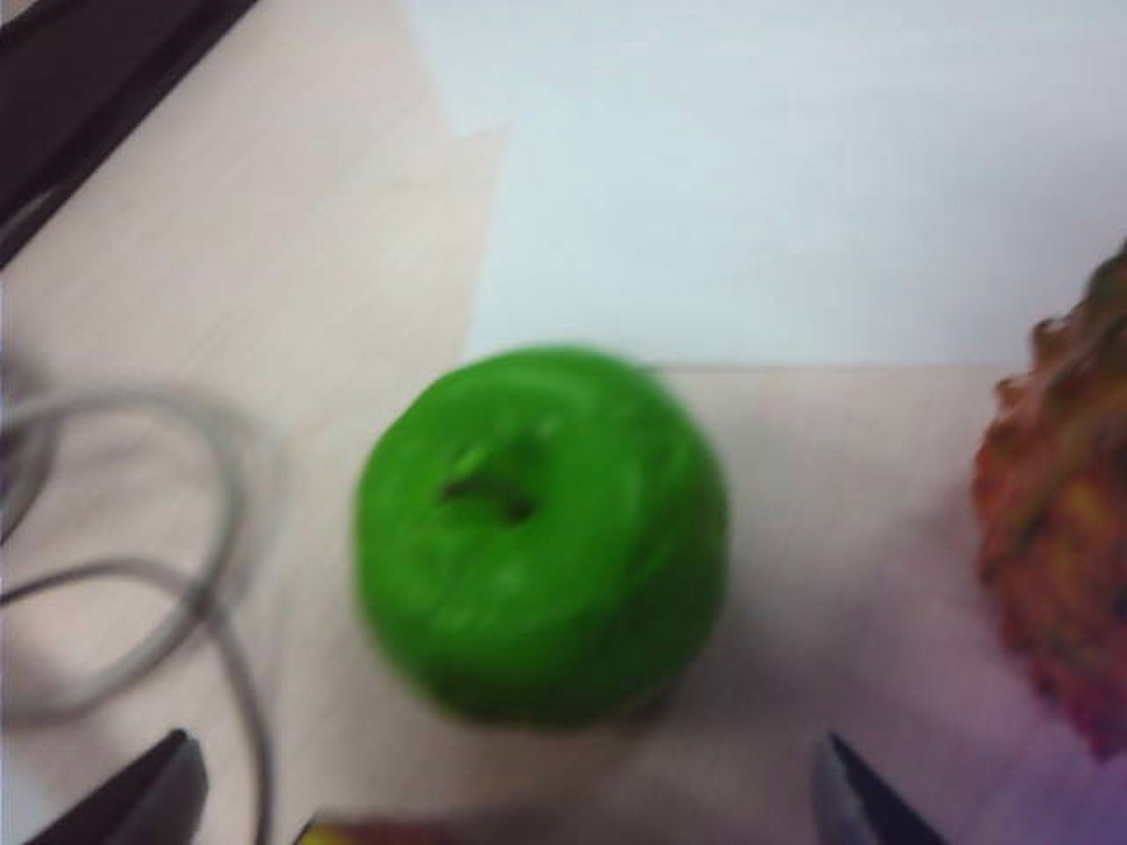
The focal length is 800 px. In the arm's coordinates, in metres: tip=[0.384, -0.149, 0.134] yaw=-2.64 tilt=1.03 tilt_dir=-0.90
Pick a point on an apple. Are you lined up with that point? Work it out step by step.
Apple: at (541, 502)
Going straight down, the gripper lands at: (653, 804)
Gap right in the image ~ -0.009 m
Gap up in the image ~ 0.047 m
Image right, in the arm's axes = (cos(yaw), sin(yaw)) = (cos(-2.64), sin(-2.64)) = (-0.877, -0.481)
Image up, in the arm's axes = (-sin(yaw), cos(yaw)) = (0.481, -0.877)
Move = gap right * image right + gap up * image up = -0.009 * (-0.877, -0.481) + 0.047 * (0.481, -0.877) = (0.030, -0.037) m
Target = tip + move = (0.384, -0.149) + (0.030, -0.037) = (0.414, -0.186) m
Distance to move = sqrt(0.030**2 + (-0.037)**2) = 0.048 m
Lined up (within 0.02 m)? 0.048 >= 0.02, so no
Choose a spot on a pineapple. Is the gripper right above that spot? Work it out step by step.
Pineapple: at (1050, 467)
Going straight down, the gripper lands at: (653, 804)
Gap right in the image ~ 0.078 m
Gap up in the image ~ 0.047 m
Image right, in the arm's axes = (cos(yaw), sin(yaw)) = (cos(-2.64), sin(-2.64)) = (-0.877, -0.481)
Image up, in the arm's axes = (-sin(yaw), cos(yaw)) = (0.481, -0.877)
Move = gap right * image right + gap up * image up = 0.078 * (-0.877, -0.481) + 0.047 * (0.481, -0.877) = (-0.046, -0.079) m
Target = tip + move = (0.384, -0.149) + (-0.046, -0.079) = (0.338, -0.228) m
Distance to move = sqrt((-0.046)**2 + (-0.079)**2) = 0.091 m
Lined up (within 0.02 m)? 0.091 >= 0.02, so no
